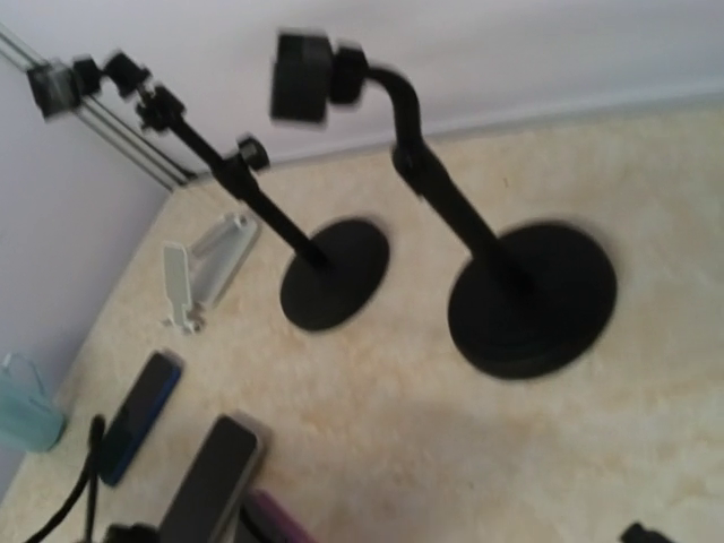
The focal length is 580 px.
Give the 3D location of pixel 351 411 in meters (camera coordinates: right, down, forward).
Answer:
(-0.004, 0.101, 0.412)

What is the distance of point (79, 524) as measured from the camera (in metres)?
0.549

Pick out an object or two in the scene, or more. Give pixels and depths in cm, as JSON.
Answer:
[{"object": "beige mottled table", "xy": [634, 429], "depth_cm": 28.1}, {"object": "white folding stand", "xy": [208, 266], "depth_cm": 66.6}, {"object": "grey-edged phone", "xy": [215, 475], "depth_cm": 44.7}, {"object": "dark blue phone", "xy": [138, 412], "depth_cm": 57.7}]

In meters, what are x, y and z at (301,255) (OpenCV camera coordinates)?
(-0.046, -0.014, 0.483)

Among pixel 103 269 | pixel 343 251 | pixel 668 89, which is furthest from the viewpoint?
pixel 103 269

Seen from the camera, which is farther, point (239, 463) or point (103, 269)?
point (103, 269)

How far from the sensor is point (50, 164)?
795 mm

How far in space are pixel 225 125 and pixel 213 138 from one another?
0.175ft

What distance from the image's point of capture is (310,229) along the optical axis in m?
0.578

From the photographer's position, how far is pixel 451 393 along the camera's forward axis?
0.367 meters

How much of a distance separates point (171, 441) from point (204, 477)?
0.090 meters

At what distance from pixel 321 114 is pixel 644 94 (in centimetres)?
30.8

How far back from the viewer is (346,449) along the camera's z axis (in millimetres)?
394

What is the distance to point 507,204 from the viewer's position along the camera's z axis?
42.8 cm

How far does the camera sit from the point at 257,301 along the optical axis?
56.5 centimetres

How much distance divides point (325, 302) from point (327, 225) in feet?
0.286

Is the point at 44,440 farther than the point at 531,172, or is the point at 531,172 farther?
the point at 44,440

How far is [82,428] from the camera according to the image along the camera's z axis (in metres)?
0.660
